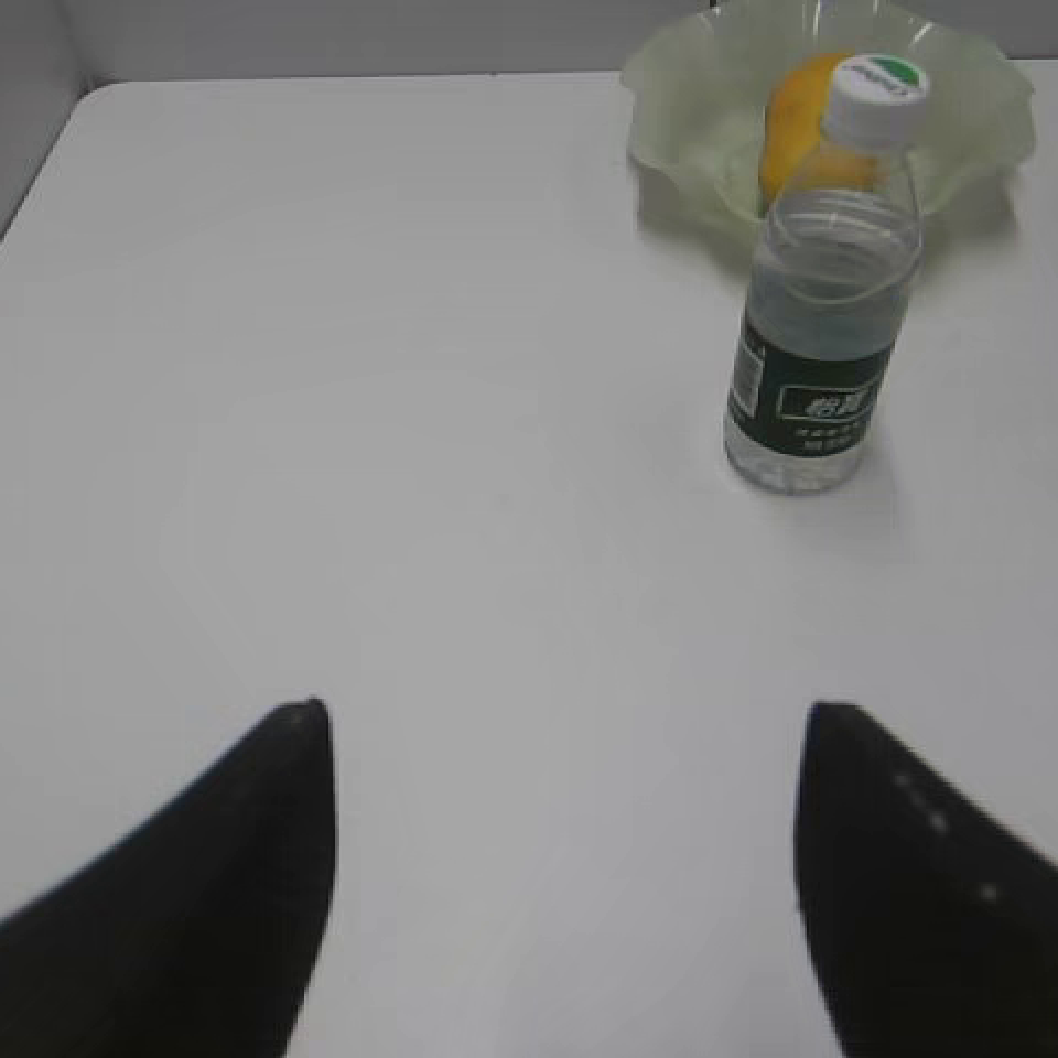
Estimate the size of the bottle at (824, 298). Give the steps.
Physical span ≈ 16.8 cm
Edges: (770, 487), (893, 57)
Span in the image = √((893 - 770)² + (487 - 57)²) = 447 px
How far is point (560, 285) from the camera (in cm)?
54.5
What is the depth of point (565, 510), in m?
0.446
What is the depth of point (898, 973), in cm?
9.0
